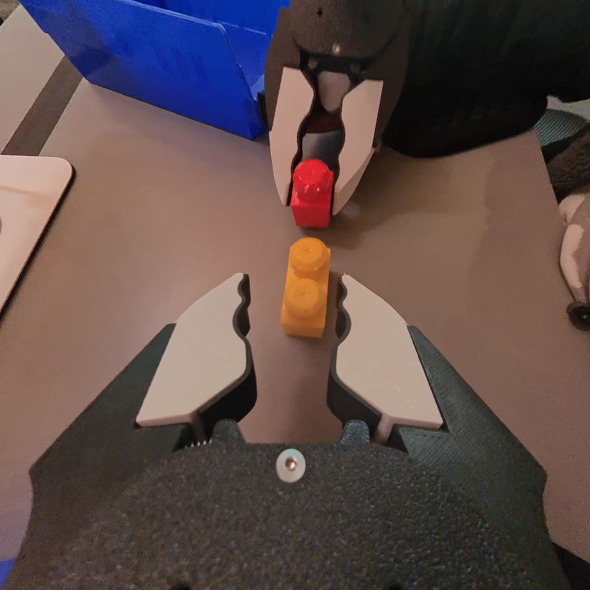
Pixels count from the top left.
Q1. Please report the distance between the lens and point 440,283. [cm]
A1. Depth: 21.8 cm.

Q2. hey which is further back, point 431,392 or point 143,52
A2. It would be point 143,52.

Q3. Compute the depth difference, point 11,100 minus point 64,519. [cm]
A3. About 28.3 cm.

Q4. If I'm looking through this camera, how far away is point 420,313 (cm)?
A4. It's 21.0 cm away.

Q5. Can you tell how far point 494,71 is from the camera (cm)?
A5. Roughly 23.2 cm.

